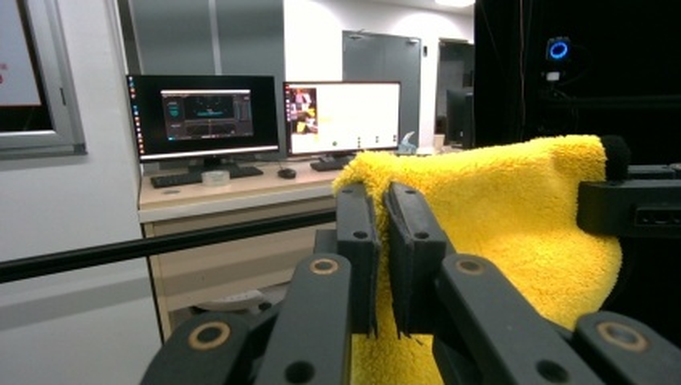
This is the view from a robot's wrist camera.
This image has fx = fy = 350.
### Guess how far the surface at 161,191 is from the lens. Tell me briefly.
Estimated at 1.24 m.

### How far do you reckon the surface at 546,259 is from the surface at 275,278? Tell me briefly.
Looks like 1.36 m.

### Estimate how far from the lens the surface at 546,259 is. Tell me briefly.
Its depth is about 0.16 m.

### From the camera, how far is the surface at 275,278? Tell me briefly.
1.43 m or so.

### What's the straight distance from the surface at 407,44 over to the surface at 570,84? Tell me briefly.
4.23 m

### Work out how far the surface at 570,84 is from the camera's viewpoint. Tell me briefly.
Around 1.32 m.

